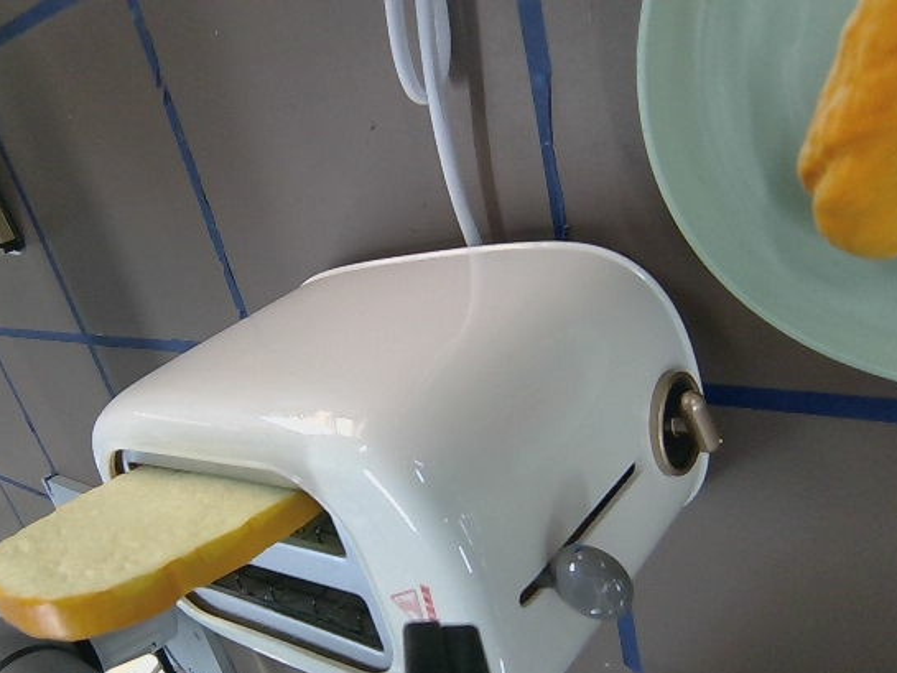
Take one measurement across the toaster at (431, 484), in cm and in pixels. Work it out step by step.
Physical size ≈ 24.3 cm
Edges: (199, 621), (686, 335)
Apparent size = sqrt((686 - 199)^2 + (621 - 335)^2) = 565 px
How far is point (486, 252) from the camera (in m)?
0.327
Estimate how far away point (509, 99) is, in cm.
30.7
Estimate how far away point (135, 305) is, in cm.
58.9
